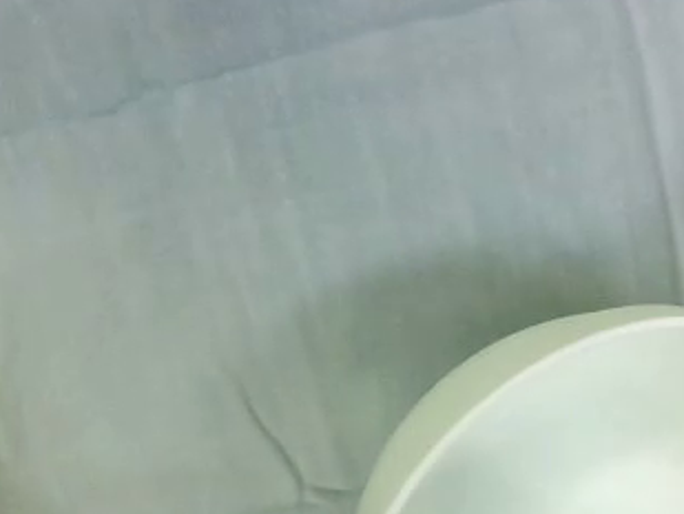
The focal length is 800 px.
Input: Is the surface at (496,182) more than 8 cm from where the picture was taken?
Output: yes
